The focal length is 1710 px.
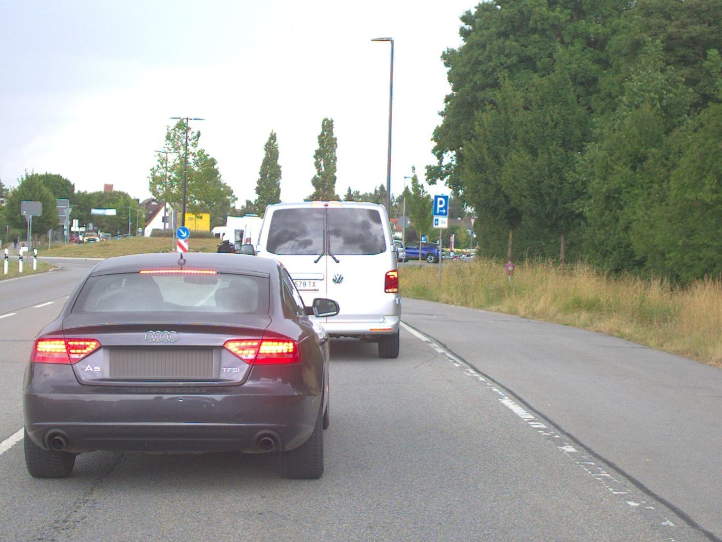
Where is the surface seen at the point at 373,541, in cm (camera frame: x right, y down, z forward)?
(7, 137, 869)

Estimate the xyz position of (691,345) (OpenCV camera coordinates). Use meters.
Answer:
(5.28, 1.18, 27.36)

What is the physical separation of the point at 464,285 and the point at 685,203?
7778mm

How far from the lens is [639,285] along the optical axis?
4018cm

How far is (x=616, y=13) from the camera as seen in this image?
7366cm

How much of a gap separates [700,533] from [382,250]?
1193 centimetres

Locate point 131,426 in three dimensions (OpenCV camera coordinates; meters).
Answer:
(-1.28, 0.86, 9.52)

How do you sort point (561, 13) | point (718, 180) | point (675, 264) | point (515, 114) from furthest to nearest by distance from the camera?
point (561, 13) → point (515, 114) → point (675, 264) → point (718, 180)

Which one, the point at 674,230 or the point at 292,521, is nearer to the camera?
the point at 292,521

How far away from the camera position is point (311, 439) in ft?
32.1

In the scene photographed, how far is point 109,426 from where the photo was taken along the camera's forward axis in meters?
9.69

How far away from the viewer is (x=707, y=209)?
3883cm

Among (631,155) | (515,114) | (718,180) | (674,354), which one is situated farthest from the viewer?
(515,114)

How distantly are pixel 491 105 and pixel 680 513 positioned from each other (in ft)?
219

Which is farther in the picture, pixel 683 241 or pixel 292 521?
pixel 683 241

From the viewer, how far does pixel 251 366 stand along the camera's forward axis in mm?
9619

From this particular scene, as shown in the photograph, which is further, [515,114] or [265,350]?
[515,114]

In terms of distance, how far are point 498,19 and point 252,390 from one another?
70.2 meters

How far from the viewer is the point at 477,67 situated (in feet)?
246

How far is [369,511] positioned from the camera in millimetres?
9510

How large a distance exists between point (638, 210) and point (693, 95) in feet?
17.1

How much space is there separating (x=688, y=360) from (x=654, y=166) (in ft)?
74.1

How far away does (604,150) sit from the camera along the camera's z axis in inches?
1922
